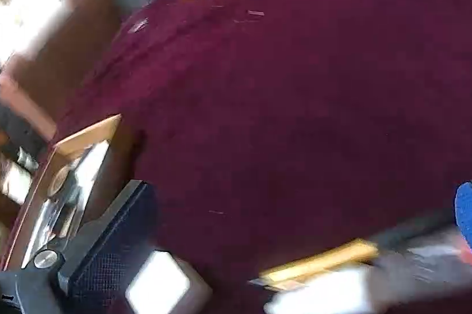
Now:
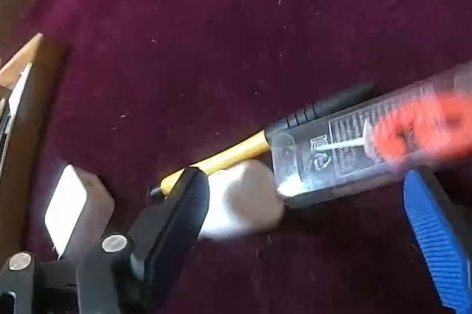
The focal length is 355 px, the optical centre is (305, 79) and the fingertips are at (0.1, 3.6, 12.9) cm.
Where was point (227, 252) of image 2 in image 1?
out of view
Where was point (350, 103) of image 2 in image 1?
[442, 223]
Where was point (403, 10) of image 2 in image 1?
[470, 137]
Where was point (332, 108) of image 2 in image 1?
[427, 226]
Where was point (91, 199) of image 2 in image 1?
[192, 287]
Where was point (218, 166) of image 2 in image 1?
[327, 266]
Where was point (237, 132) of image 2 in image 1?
[332, 237]
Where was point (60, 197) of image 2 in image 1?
[149, 279]
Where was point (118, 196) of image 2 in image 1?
[214, 284]
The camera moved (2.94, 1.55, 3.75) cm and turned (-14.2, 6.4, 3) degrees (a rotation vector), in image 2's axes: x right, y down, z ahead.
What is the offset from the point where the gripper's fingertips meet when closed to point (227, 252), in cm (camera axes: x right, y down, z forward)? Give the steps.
Match in image 1: out of view, so can't triangulate
Depth ~ 14.6 cm
Right of the camera ~ -3.5 cm
Down from the camera ~ 7.9 cm
From the fingertips = (right, down, depth) - fingertips = (-3.5, 7.9, 14.6) - (0.1, 3.6, 12.9) = (-3.6, 4.3, 1.7) cm
Between the fingers? no
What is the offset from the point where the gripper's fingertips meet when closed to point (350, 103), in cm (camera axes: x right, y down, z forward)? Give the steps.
Match in image 1: (442, 223)
Lens distortion: too large to triangulate
Depth ~ 14.6 cm
Right of the camera = (x - centre x) * depth / focal length = (350 - 305) * 14.6 / 355 = 1.9 cm
Down from the camera = (y - centre y) * depth / focal length = (103 - 79) * 14.6 / 355 = 1.0 cm
From the fingertips = (right, down, depth) - fingertips = (1.9, 1.0, 14.6) - (0.1, 3.6, 12.9) = (1.8, -2.6, 1.7) cm
Between the fingers? no
